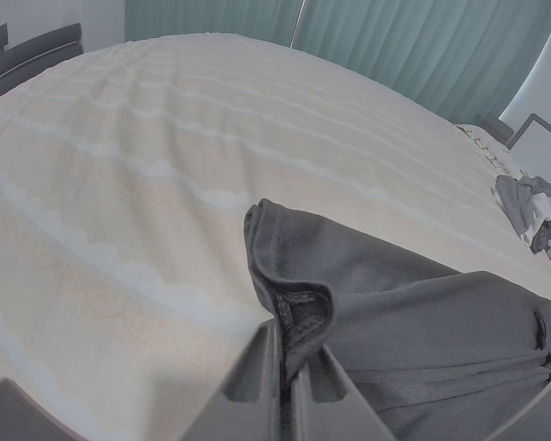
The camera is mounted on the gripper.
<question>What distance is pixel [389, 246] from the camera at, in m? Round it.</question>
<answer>Around 0.14 metres.</answer>
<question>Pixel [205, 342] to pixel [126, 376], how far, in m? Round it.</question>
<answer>About 0.04 metres, straight-line.</answer>
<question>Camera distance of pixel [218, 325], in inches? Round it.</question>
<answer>It's roughly 4 inches from the lens.</answer>
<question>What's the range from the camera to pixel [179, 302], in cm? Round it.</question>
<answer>Somewhere near 9 centimetres.</answer>
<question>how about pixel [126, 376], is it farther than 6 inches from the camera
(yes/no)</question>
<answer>No</answer>
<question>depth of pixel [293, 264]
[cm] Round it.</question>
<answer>Its depth is about 12 centimetres.</answer>
